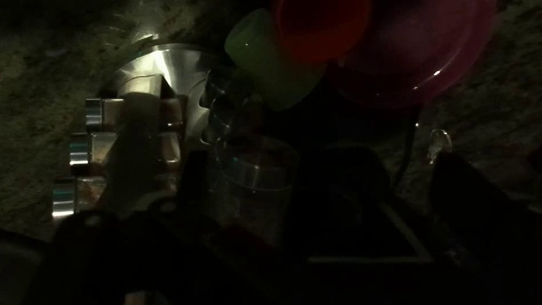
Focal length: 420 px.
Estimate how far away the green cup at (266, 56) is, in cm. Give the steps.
Real size ≈ 9.7 cm
Edge pixels: (235, 26), (307, 95)
Size in pixels = √((307 − 235)² + (95 − 26)²) = 100 px
Distance from the camera = focal length × real size / size in pixels = 420 × 9.7 / 100 = 40.7 cm
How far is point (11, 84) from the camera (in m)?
0.437
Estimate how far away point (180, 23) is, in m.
0.429
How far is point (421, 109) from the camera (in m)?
0.533
